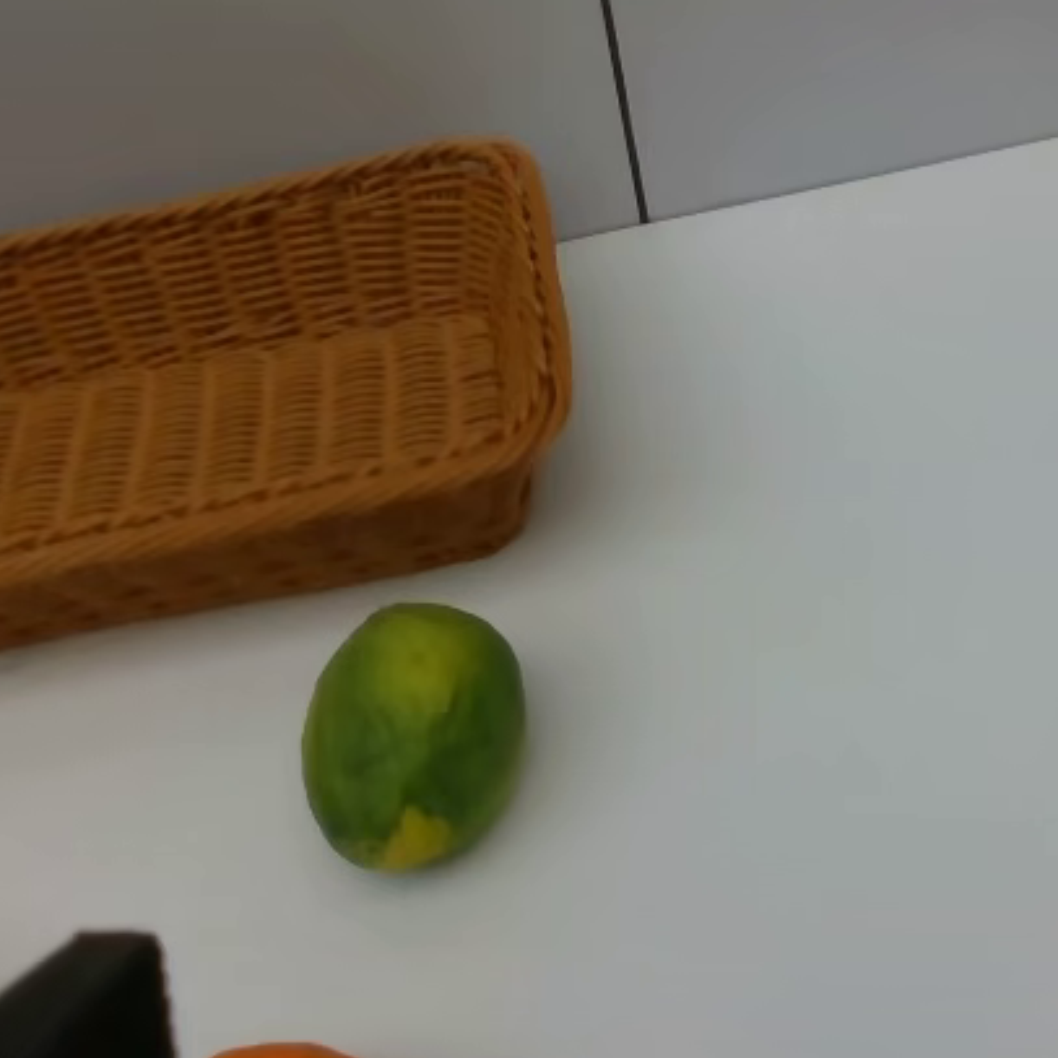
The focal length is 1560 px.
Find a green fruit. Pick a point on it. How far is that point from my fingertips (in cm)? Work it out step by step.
Where the fingertips would meet: at (711, 999), depth ~ 12.0 cm
Green fruit: at (417, 734), depth ~ 43.6 cm
Forward = object depth - fingertip depth = 43.6 - 12.0 = 31.6 cm
Right of the fingertips ~ -7.0 cm
Down from the fingertips ~ 0.8 cm
Total distance = sqrt(forward**2 + right**2 + down**2) = sqrt(31.6**2 + (-7.0)**2 + 0.8**2) = 32.4 cm
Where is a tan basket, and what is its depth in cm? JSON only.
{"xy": [191, 557], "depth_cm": 52.1}
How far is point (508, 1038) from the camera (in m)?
0.428
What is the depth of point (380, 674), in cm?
44.4
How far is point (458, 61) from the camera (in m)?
0.623
